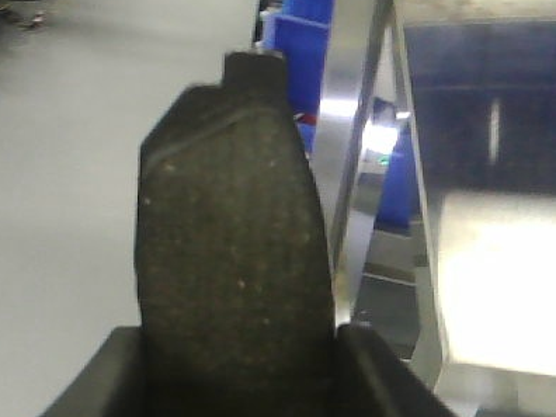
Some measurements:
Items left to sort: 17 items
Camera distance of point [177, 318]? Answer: Depth: 10.8 cm.
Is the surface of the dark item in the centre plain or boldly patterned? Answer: Mostly plain
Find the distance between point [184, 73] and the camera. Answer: Maybe 206.9 cm.
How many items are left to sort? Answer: 17 items
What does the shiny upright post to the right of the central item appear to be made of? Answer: It appears to be made of metal.
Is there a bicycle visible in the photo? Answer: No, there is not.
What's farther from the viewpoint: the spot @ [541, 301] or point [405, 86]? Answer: point [405, 86]
